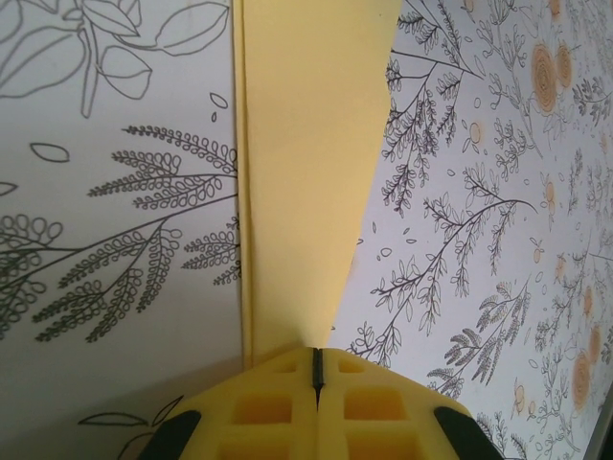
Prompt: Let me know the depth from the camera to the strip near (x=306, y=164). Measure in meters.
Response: 0.097 m

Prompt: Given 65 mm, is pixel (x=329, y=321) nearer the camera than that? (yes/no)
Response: no

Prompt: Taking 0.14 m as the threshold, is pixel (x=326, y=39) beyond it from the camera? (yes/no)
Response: no

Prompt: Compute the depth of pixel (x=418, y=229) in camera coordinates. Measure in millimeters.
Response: 131 mm

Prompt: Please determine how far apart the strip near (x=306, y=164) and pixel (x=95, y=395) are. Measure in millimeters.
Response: 67 mm

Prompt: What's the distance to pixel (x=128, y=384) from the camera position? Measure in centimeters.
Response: 7.0 cm

